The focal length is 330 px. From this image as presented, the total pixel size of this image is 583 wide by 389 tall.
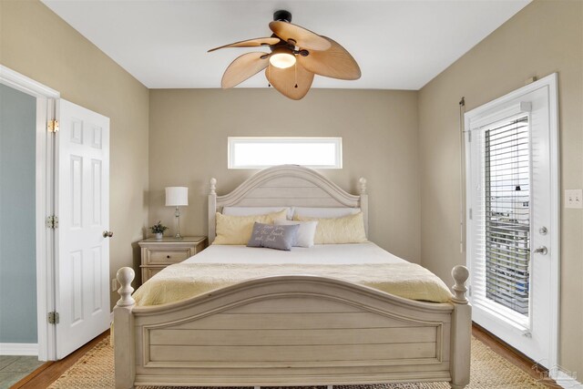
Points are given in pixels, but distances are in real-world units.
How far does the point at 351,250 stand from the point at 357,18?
1.98 m

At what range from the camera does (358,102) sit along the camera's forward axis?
13.5ft

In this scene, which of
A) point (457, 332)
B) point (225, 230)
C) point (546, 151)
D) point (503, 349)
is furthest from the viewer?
point (225, 230)

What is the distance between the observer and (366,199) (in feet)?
13.0

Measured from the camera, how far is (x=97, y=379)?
2.21 meters

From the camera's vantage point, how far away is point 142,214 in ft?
12.8

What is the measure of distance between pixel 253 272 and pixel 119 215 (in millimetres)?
2039

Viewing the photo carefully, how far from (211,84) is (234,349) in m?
3.07

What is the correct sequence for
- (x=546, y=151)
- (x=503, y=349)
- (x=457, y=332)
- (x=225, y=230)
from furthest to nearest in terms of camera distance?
(x=225, y=230)
(x=503, y=349)
(x=546, y=151)
(x=457, y=332)

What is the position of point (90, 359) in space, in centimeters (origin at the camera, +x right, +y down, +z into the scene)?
(-152, 125, 247)

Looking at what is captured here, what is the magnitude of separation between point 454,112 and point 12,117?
4.02 meters

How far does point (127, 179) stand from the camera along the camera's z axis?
11.6ft

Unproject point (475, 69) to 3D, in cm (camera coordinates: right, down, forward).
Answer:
(168, -114, 297)

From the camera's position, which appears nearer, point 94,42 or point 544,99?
point 544,99

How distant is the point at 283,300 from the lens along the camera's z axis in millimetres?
1811

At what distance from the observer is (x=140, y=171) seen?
386 cm

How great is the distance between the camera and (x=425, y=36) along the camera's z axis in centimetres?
280

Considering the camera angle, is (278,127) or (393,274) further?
(278,127)

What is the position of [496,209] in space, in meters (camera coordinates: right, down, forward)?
(1.73, 0.13, 2.75)

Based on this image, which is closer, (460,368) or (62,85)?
(460,368)

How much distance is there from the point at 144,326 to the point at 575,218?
8.59ft

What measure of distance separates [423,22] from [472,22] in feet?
1.28

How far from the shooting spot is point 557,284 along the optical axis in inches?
82.7
